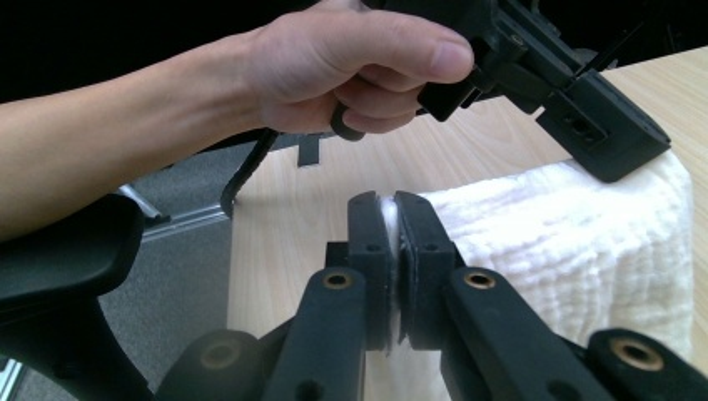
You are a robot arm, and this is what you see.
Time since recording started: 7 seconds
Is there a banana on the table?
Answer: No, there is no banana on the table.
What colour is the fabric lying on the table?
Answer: The fabric is white.
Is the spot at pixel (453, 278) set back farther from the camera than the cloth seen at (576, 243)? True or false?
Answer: False
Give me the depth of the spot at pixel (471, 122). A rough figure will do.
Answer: 14 inches
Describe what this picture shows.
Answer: A black gripper pinches some fabric over a light wooden table while a person's hand holds another black device nearby.
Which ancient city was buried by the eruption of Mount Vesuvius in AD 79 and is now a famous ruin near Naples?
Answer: Pompeii
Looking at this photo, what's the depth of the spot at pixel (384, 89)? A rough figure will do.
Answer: 7 inches
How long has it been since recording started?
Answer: It has been 7 seconds since recording started.
